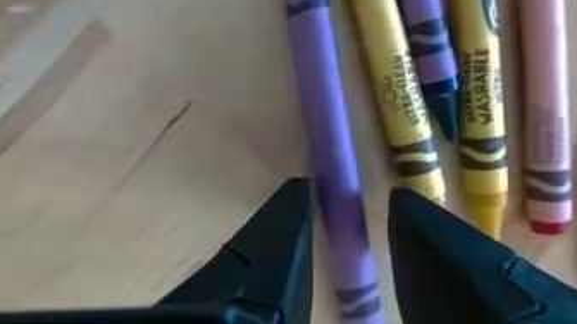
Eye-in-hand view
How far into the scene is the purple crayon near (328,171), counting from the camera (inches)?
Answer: I'd say 4.3 in.
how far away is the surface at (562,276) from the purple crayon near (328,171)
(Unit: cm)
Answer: Best guess: 5.9 cm.
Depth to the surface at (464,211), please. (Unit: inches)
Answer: Roughly 4.6 in.
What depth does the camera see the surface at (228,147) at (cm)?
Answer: Approximately 11.1 cm.
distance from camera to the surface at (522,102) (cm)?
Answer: Looks like 11.6 cm.
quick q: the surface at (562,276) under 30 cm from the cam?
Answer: Yes
